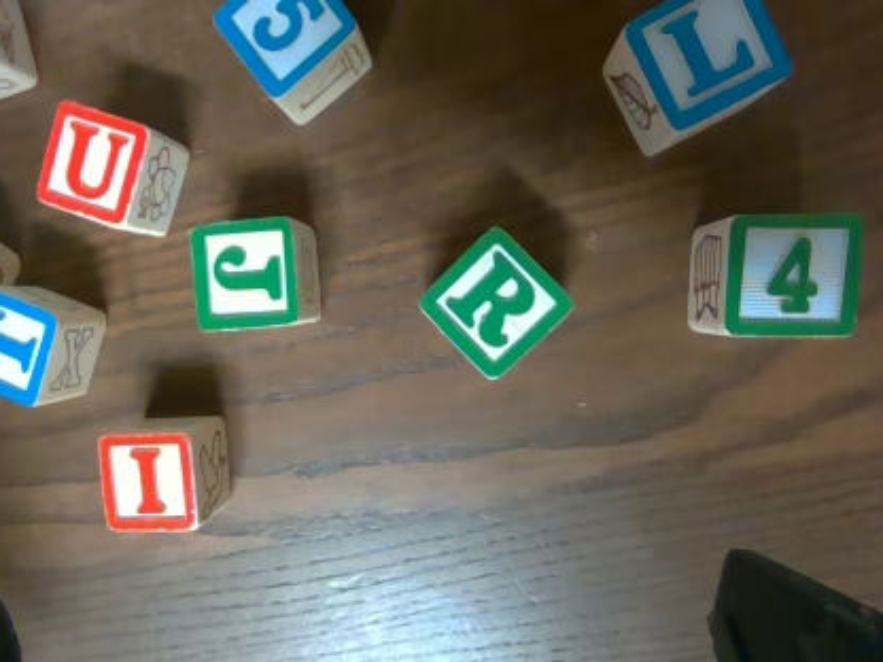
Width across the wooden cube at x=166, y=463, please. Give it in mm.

39 mm

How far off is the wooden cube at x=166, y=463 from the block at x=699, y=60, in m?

0.177 m

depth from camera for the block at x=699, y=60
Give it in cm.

16.7 cm

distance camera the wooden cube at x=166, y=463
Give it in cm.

20.4 cm

